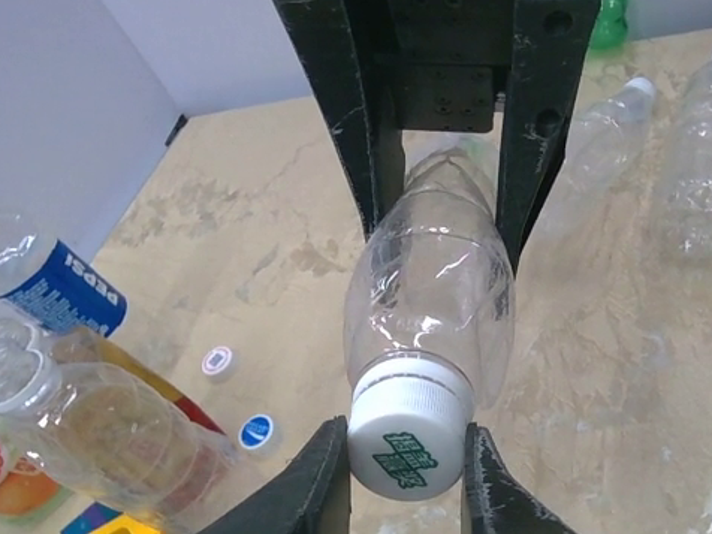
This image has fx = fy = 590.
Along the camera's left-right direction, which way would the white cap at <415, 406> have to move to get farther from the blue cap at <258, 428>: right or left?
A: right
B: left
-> A
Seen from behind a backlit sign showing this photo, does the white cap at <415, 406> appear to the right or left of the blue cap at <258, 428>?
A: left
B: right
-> A
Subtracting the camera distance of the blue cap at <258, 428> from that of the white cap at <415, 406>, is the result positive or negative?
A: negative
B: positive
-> A
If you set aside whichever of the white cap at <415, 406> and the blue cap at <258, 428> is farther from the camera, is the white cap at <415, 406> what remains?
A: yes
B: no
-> A
